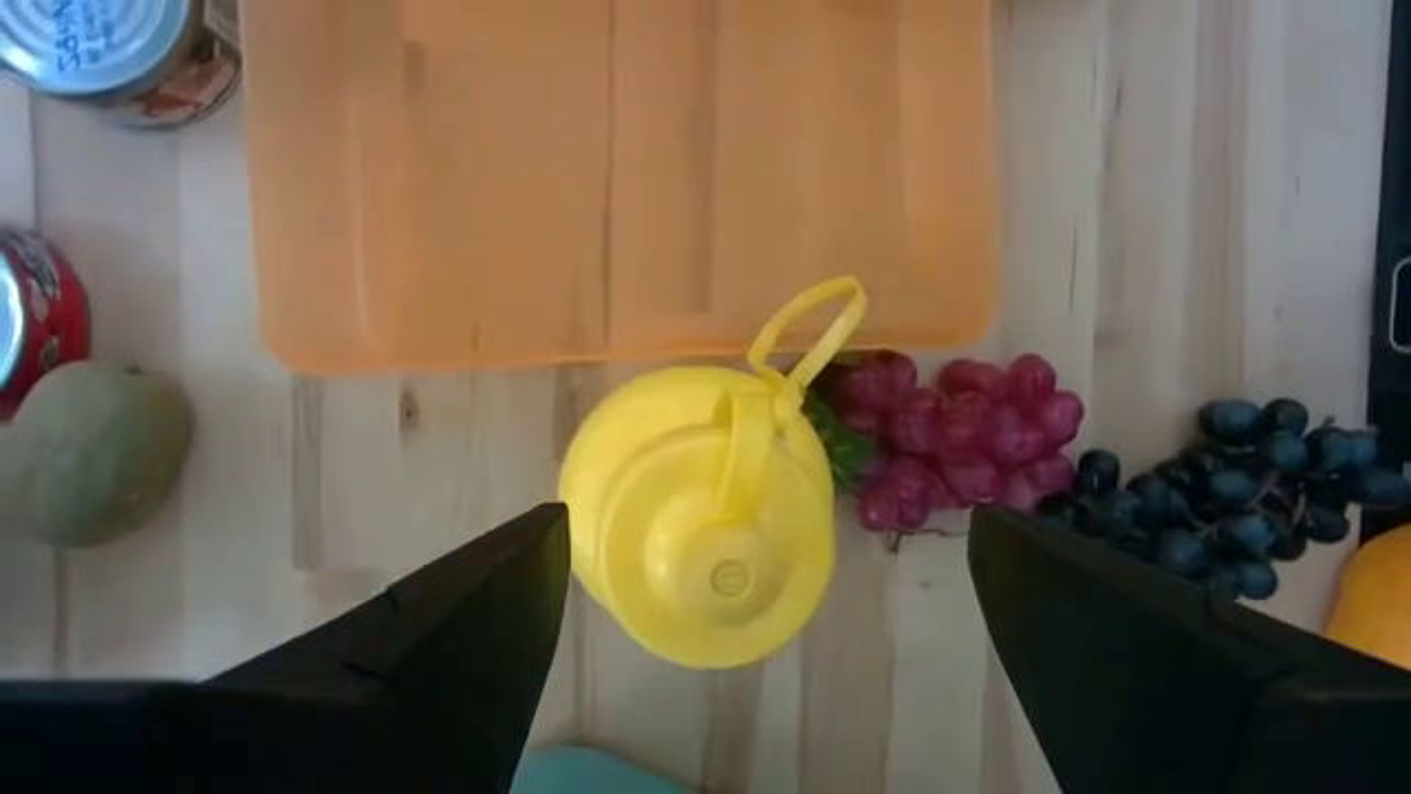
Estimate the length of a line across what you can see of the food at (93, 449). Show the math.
True span ≈ 6.9 cm
Endpoints: (62, 545), (121, 367)
Apparent span = √((121 - 62)² + (545 - 367)²) = 188 px
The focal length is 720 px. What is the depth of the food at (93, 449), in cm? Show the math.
Depth = focal length × true span / apparent span = 720 × 6.9 / 188 = 26.4 cm
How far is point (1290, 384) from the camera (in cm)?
33.6
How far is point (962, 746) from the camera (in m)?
0.328
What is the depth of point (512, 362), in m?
0.303
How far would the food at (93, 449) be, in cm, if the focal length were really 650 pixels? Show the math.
Depth = focal length × true span / apparent span = 650 × 6.9 / 188 = 23.9 cm
